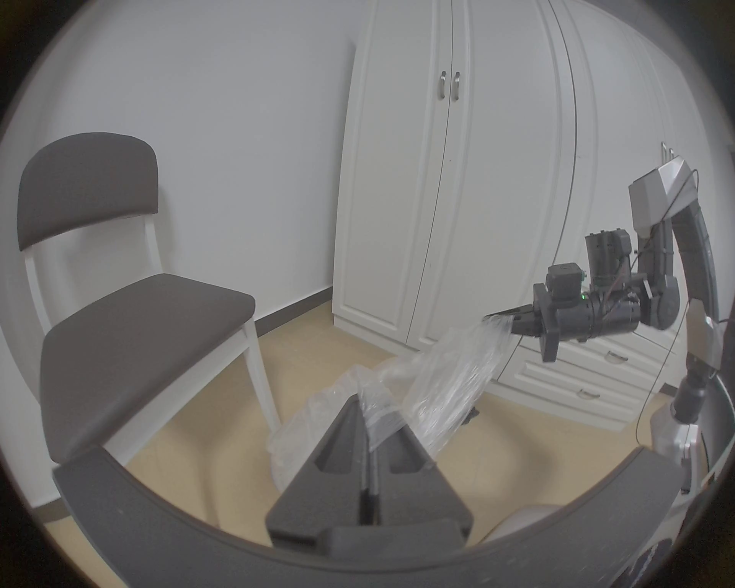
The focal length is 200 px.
The distance from the camera to point <192, 240> is 50.4 centimetres.
Relative to the camera, point <477, 271> sits at a depth of 58.3 centimetres.
Point <278, 299> has a depth from the camera of 92.7 centimetres.
By my estimate, point <520, 271> is 51.1 centimetres from the camera.
By my estimate, point <249, 239> is 69.7 centimetres from the camera.
Along the camera's viewing axis, point <306, 380> is 68.8 centimetres out.
The range from the camera to point <245, 278> is 73.1 centimetres.
